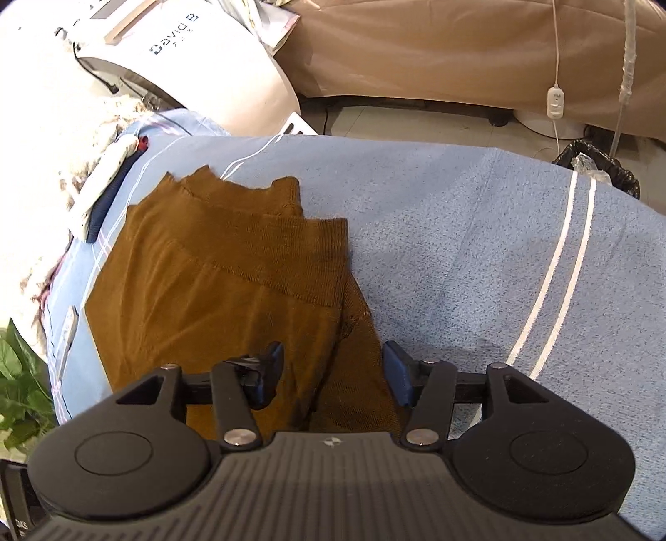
Which is the more distant of the surface at (595, 187) and the surface at (439, 123)?
Answer: surface at (439, 123)
what depth is the surface at (312, 181) at
Answer in mm. Digits only.
Answer: 249
How much farther from the viewer is the surface at (530, 131) than the surface at (562, 90) (mm)? Digits only.
Answer: 291
what is distance between the surface at (342, 261) and the surface at (530, 131)
Answer in mm. Digits only.
Answer: 1016
Depth reading at the surface at (342, 261) (mm)? Digits only.
Answer: 193
